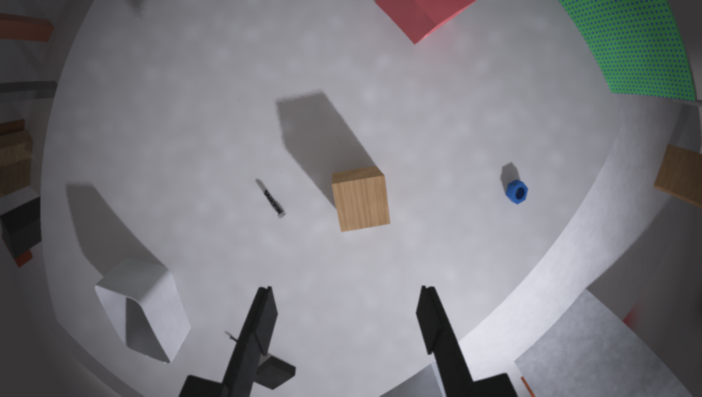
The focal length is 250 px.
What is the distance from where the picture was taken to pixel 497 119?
0.246 meters

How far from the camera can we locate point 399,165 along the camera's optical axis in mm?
257

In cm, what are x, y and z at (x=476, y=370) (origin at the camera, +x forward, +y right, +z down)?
(144.1, 95.8, 131.2)

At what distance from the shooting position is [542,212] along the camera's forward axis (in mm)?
288

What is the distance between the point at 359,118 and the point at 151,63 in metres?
0.260

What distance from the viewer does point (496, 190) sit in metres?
0.273

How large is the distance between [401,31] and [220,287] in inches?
14.80

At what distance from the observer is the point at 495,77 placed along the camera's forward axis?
0.231 m

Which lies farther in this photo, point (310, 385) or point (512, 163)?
point (310, 385)

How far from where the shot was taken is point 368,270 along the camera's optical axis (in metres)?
0.294

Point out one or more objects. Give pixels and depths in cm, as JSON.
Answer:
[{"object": "nut", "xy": [520, 193], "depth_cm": 27.0}, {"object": "cube", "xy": [361, 198], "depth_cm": 21.7}, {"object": "bolt", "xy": [274, 204], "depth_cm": 25.5}, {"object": "box", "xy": [274, 373], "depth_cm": 32.7}, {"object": "bin", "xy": [154, 303], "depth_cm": 23.3}]

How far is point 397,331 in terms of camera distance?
1.088ft

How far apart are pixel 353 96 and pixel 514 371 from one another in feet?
8.527

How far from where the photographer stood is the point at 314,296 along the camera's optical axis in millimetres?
302

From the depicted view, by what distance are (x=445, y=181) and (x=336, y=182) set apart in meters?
0.128

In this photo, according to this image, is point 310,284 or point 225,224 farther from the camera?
point 310,284

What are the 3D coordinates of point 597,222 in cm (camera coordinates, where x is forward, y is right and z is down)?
(111.7, 166.8, 16.0)

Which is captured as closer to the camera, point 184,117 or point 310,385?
point 184,117
